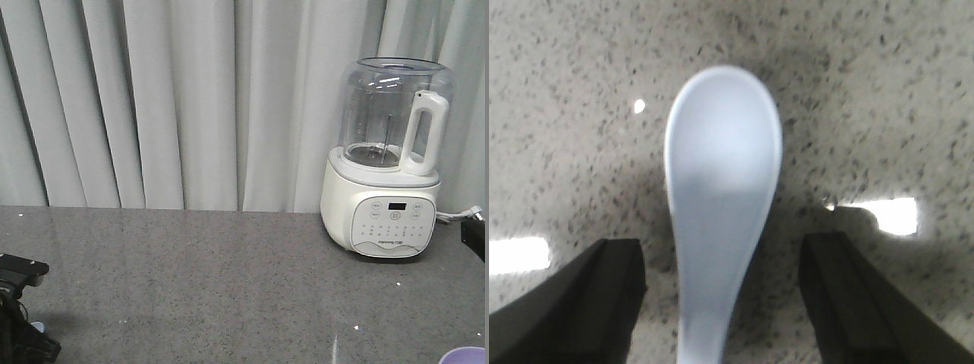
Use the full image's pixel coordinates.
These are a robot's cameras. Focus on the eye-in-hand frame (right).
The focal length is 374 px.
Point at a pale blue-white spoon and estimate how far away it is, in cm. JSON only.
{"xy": [724, 175], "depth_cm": 11.6}
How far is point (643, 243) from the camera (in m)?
0.13
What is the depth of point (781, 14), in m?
0.12
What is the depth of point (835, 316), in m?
0.08
